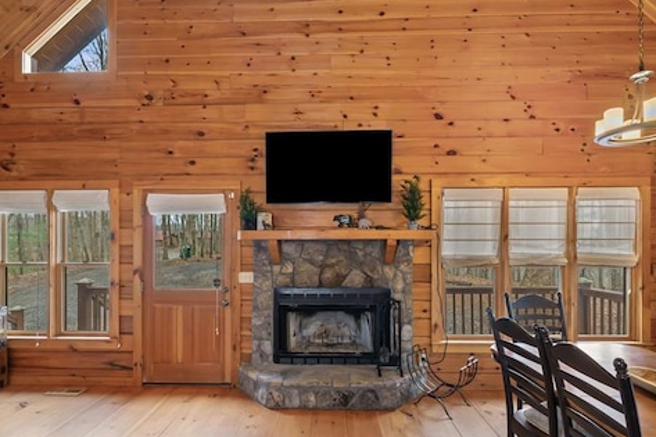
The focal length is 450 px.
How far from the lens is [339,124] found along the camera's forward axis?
4.64m

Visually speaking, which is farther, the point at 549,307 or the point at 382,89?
the point at 382,89

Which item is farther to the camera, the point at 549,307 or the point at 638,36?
the point at 638,36

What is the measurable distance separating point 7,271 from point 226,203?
2.58 m

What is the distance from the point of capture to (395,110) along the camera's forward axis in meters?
4.61

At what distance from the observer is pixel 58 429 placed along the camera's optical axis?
3.75 metres

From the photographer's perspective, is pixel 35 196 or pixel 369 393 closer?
pixel 369 393

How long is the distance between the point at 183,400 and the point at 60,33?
4192 millimetres

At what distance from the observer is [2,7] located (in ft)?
15.2

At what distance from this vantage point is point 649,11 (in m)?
4.41

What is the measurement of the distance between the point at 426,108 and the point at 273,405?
3.24 metres

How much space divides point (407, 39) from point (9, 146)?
4425 millimetres

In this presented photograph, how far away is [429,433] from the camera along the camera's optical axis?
11.9 ft

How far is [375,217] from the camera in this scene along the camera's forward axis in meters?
4.62

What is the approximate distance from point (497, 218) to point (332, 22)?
2679 millimetres

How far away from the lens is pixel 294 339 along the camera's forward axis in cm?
462

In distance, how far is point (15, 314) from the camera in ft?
16.3

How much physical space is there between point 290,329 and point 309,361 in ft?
1.21

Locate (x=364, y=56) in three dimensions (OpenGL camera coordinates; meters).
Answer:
(0.38, 1.71, -4.63)

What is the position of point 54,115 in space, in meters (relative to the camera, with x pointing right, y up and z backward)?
(-2.95, 1.11, -4.79)

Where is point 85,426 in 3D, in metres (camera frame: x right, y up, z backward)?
(-2.02, -1.73, -3.81)
